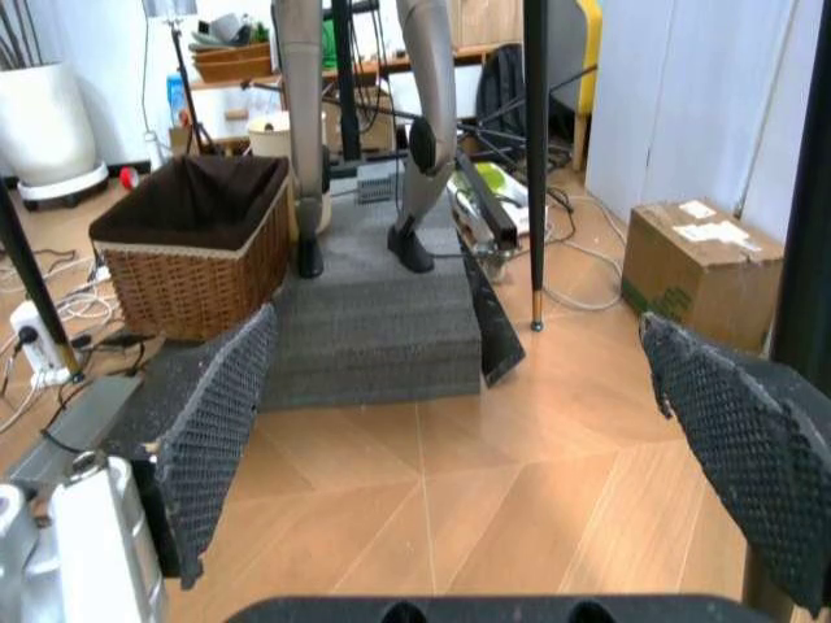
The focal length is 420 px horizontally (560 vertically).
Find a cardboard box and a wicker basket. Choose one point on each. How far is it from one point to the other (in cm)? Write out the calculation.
Cardboard box: at (703, 269), depth ~ 92.2 cm
Wicker basket: at (179, 292), depth ~ 92.7 cm
Difference in the image plane ~ 116.4 cm
Depth difference = 92.7 - 92.2 = 0.5 cm
Total distance = sqrt(difference in the image plane**2 + depth difference**2) = sqrt(116.4**2 + 0.5**2) = 116.4 cm
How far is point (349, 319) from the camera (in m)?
1.035
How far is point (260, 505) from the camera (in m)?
0.811
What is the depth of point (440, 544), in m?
0.727
